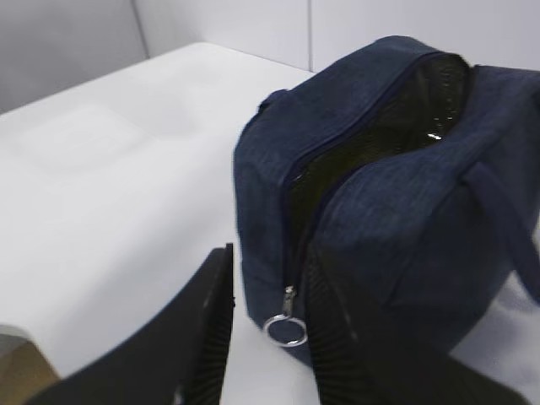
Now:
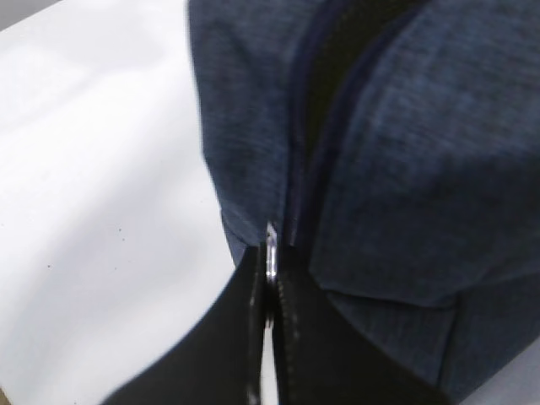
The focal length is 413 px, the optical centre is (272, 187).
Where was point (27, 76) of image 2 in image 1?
[72, 137]
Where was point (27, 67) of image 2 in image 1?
[72, 129]
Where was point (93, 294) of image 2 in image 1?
[130, 315]
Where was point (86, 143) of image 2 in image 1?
[124, 198]
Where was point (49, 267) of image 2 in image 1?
[94, 292]
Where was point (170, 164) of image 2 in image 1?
[191, 221]
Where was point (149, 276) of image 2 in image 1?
hidden
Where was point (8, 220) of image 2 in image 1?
[59, 253]
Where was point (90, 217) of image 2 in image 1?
[127, 256]
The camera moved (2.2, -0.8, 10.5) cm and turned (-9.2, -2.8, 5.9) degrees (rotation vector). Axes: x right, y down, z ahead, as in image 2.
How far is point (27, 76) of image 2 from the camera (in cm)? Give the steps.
Same point in image 1: (72, 137)
Lens distortion: small
Corrected for the turn = (72, 137) rotated by (9.2, 2.8, -5.9) degrees = (84, 90)
Shift in x = 84 − 27 = 57 px
Pixels from centre = 84 − 272 = -188 px
Depth = (focal length × move right − pixels from centre × move ahead) / shift = (413 × 2.2 − (-188) × 10.5) / 57 = (908.6 − (-1974)) / 57 = 2882.6 / 57 = 50.6 cm
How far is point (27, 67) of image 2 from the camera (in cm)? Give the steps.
Same point in image 1: (72, 129)
Lens distortion: small
Corrected for the turn = (72, 129) rotated by (9.2, 2.8, -5.9) degrees = (82, 82)
Shift in x = 82 − 27 = 55 px
Pixels from centre = 82 − 272 = -190 px
Depth = (focal length × move right − pixels from centre × move ahead) / shift = (413 × 2.2 − (-190) × 10.5) / 55 = (908.6 − (-1995)) / 55 = 2903.6 / 55 = 52.8 cm
